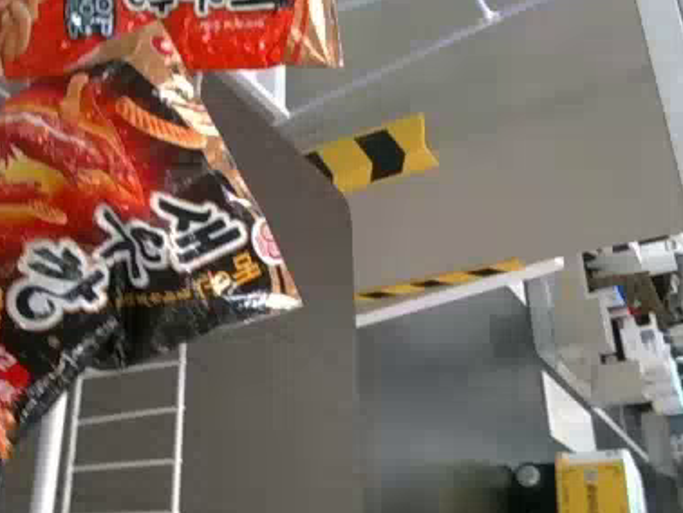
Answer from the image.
viewer distance to the black bag seen at (x=29, y=241) (centimetres)	31
Euclidean distance the spot at (x=223, y=466) to the black bag seen at (x=29, y=241) (centimetres)	56
depth of the spot at (x=423, y=109) (centimetres)	169
nearest pick (the spot at (x=223, y=466), the spot at (x=432, y=177))	spot at (x=223, y=466)
